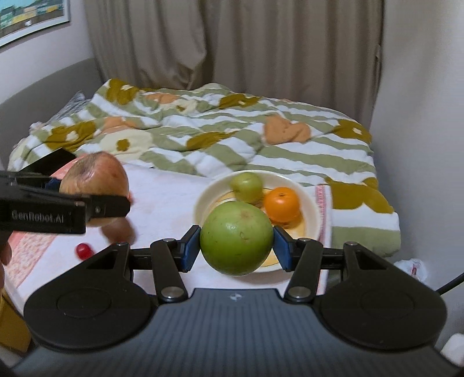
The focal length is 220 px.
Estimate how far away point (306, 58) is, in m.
1.148
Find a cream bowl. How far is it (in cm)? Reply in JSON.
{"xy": [203, 200], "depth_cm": 35.6}
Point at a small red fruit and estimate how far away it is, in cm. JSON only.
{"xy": [83, 251], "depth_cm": 27.3}
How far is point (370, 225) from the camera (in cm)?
43.4
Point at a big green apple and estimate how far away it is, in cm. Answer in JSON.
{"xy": [236, 238], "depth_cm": 11.1}
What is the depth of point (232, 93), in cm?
131.3
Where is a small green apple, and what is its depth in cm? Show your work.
Position in the image: (246, 186)
Endpoints: (230, 187), (262, 187)
Size in pixels = 262 - 230 = 32 px
Physical size: about 5.3 cm
Distance from the camera = focal length * physical size / size in pixels = 220 * 5.3 / 32 = 36.4 cm
